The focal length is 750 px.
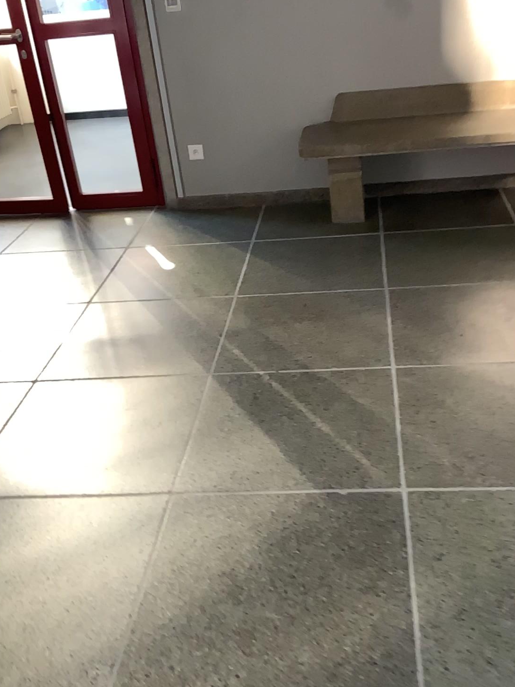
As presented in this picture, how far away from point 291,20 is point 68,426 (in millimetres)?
2613

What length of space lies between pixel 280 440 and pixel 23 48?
3065 millimetres

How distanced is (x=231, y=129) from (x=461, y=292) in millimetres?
1863

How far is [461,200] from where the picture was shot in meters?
4.21

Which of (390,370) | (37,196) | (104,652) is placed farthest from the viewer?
(37,196)

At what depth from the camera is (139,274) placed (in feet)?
12.5

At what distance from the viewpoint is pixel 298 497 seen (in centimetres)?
221

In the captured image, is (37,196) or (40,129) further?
(37,196)

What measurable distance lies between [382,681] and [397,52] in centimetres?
338

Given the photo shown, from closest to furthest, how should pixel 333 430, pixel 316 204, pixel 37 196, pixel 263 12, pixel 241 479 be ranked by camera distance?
pixel 241 479 < pixel 333 430 < pixel 263 12 < pixel 316 204 < pixel 37 196

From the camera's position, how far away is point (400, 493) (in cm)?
217

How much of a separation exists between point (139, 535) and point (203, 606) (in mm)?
337

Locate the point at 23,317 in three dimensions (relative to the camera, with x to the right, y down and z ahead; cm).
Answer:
(-107, -12, 350)

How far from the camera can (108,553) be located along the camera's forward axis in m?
2.10

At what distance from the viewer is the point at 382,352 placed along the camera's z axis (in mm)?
2869

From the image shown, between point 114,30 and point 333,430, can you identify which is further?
point 114,30

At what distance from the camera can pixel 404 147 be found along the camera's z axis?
12.7 ft

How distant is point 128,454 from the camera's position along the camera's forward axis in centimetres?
248

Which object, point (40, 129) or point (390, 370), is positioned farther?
point (40, 129)

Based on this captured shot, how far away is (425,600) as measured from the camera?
1827mm

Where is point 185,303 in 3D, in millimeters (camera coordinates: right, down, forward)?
(-327, -184, 3443)

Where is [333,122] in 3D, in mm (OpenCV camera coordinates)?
(430, -1244, 4214)

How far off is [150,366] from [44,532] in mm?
907
